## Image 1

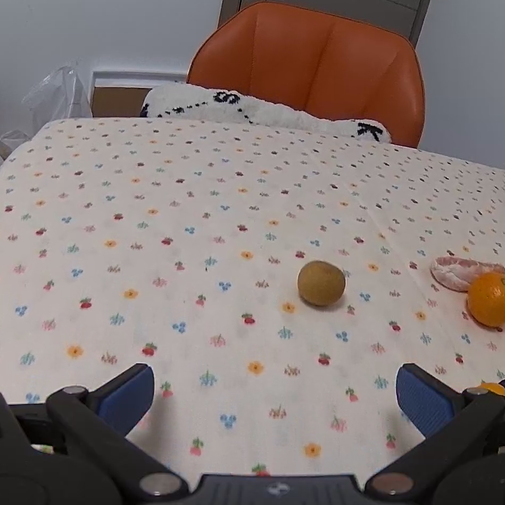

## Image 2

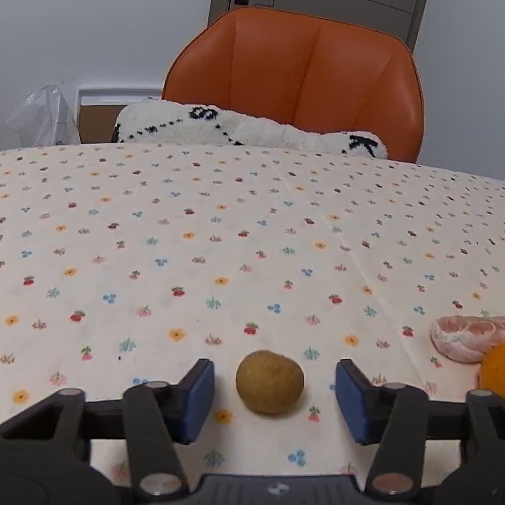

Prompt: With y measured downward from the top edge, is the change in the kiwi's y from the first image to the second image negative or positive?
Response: positive

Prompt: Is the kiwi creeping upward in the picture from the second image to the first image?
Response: yes

